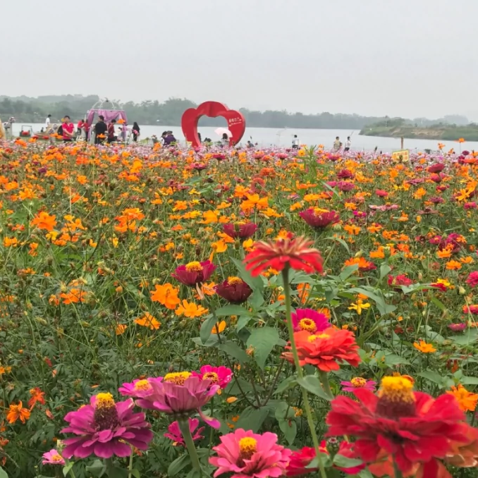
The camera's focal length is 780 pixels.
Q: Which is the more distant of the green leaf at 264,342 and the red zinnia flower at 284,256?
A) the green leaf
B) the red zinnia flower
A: A
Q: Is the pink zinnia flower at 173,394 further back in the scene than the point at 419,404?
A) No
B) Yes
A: B
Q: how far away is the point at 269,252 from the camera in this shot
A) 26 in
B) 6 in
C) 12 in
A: A
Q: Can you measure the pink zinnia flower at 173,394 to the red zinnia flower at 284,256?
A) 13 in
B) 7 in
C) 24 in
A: B
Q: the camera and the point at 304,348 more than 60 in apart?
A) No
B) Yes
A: A
